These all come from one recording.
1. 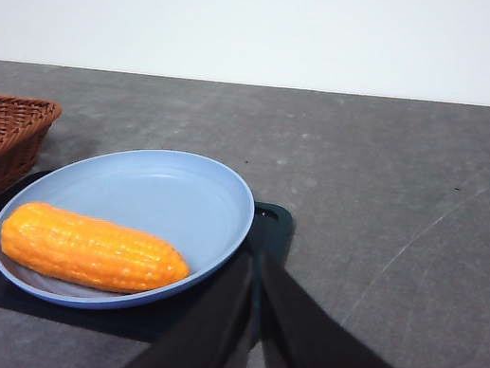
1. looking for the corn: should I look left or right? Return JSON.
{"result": "left"}
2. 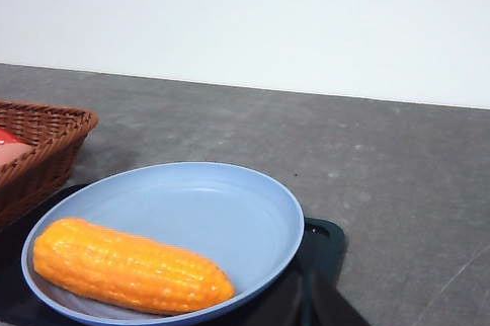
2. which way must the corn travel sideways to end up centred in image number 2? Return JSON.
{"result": "right"}
